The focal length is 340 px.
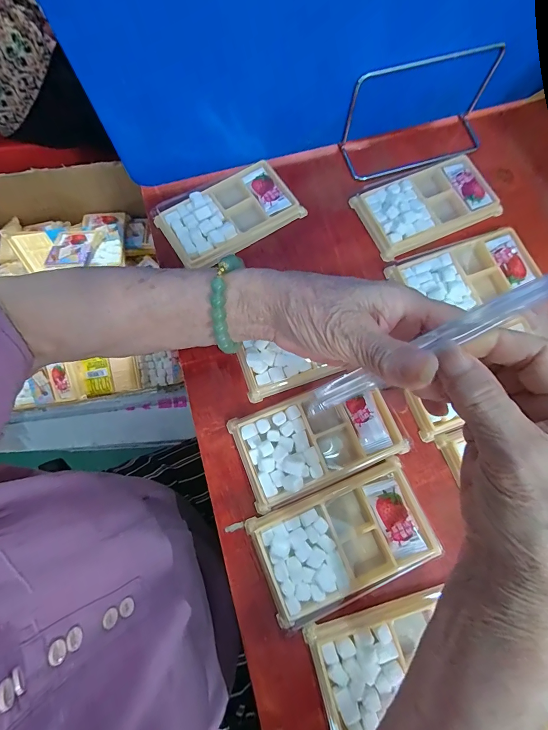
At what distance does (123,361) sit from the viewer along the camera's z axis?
517mm

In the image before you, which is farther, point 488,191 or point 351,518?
point 488,191

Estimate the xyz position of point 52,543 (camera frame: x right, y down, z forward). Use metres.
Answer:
(-0.148, 0.119, 0.225)

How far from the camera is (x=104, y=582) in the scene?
0.250 metres

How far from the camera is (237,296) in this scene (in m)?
0.211

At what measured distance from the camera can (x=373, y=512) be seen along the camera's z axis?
27.4cm

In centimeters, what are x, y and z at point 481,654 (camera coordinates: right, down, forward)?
(9.2, 12.8, 15.0)

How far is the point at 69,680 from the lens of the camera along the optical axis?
0.205m

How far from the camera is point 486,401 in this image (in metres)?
0.145

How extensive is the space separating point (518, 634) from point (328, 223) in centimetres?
34.2

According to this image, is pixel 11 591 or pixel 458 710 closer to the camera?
pixel 458 710

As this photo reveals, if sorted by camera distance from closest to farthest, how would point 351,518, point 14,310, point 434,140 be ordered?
1. point 14,310
2. point 351,518
3. point 434,140

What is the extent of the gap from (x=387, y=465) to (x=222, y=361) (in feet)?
0.568

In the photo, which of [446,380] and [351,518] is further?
[351,518]

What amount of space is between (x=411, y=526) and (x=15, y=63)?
826 mm

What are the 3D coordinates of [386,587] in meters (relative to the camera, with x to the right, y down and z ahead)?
(0.088, 0.174, 0.264)

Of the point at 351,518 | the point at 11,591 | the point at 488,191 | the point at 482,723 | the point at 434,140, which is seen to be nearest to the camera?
the point at 482,723

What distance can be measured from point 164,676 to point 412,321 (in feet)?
0.938

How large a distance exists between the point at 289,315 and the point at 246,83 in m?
0.263

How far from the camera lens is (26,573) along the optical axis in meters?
0.203

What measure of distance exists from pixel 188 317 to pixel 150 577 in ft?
0.743

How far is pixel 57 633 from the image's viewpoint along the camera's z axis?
0.697 ft

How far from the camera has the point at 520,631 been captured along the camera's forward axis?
14.1 cm
